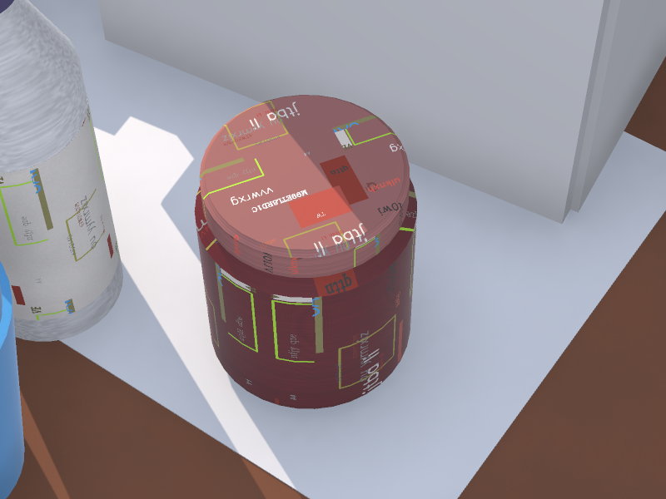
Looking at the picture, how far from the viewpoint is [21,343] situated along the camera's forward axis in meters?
0.585

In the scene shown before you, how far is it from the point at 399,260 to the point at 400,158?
0.034 meters

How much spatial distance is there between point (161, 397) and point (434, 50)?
167 mm

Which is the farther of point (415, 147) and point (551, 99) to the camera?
point (415, 147)

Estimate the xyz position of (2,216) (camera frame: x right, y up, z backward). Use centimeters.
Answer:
(-11.3, 1.1, -52.1)

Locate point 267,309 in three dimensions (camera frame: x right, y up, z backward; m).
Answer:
(-0.022, -0.020, -0.511)

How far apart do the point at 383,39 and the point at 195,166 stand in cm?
10.3

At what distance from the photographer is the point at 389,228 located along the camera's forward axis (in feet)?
1.634

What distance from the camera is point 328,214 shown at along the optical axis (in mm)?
496

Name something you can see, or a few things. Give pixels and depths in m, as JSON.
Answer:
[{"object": "jar", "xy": [307, 249], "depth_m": 0.488}]

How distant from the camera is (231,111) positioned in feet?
2.145

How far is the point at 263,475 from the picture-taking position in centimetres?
55.1

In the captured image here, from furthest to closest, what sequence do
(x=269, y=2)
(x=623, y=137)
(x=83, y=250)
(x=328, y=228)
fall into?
1. (x=623, y=137)
2. (x=269, y=2)
3. (x=83, y=250)
4. (x=328, y=228)

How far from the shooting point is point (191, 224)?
0.618 m

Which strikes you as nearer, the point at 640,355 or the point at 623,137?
the point at 640,355

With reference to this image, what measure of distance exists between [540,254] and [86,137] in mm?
192

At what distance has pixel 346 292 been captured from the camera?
0.503 m

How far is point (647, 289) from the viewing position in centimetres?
59.8
